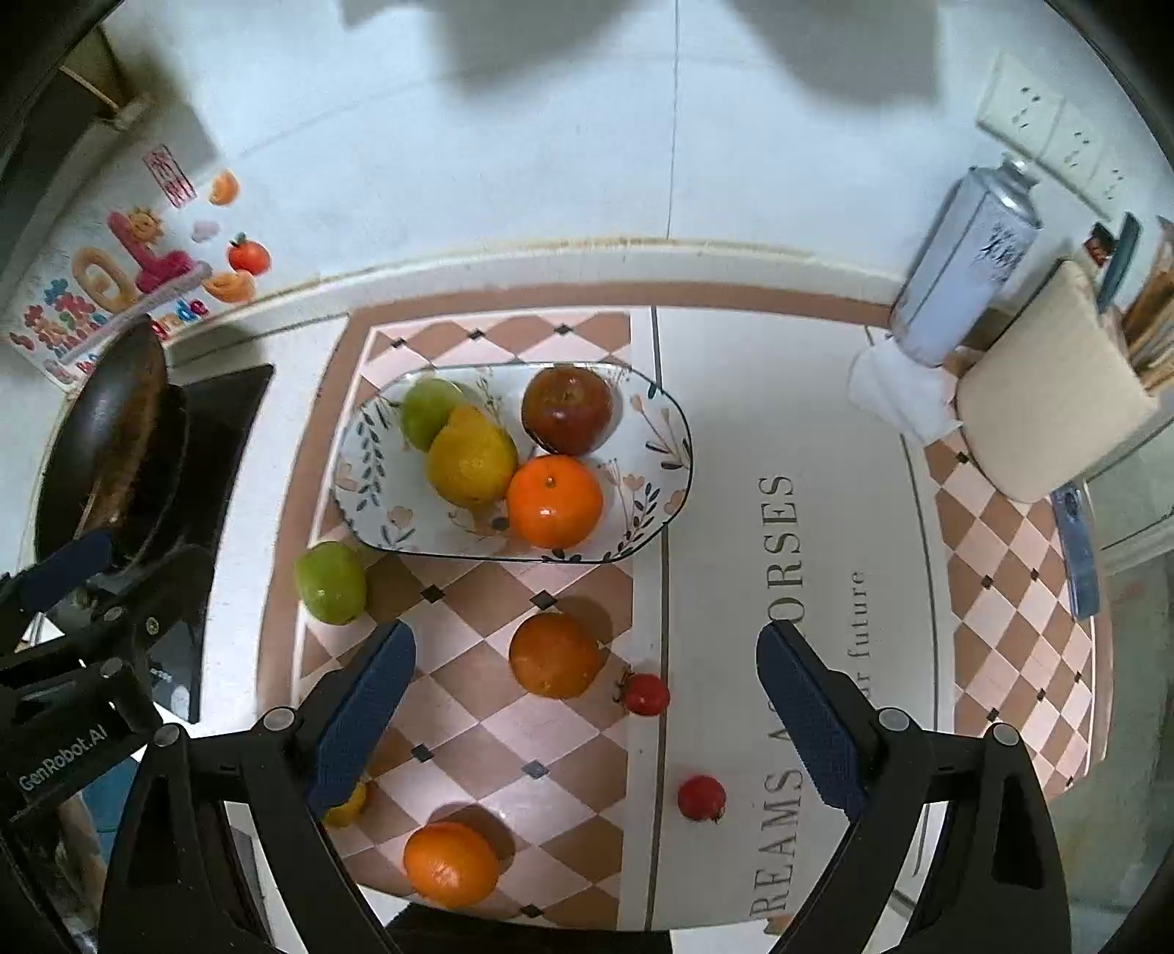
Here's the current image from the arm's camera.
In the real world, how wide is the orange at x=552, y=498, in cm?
6.0 cm
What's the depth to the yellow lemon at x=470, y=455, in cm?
28.2 cm
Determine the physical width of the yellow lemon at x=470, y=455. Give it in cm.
5.8 cm
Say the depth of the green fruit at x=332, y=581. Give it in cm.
27.9 cm
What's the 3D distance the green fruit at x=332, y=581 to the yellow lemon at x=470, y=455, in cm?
13.4 cm
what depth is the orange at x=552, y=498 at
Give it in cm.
27.6 cm
